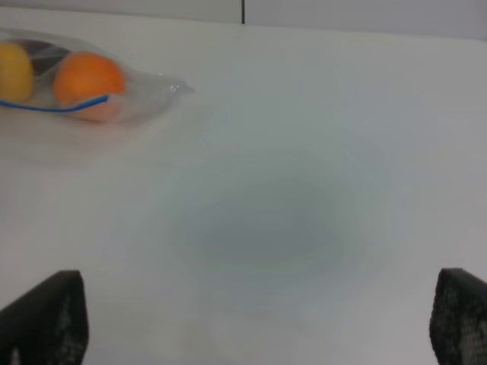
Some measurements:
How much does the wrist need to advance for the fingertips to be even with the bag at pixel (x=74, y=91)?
Around 37.8 cm.
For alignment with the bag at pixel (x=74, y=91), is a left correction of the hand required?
Yes.
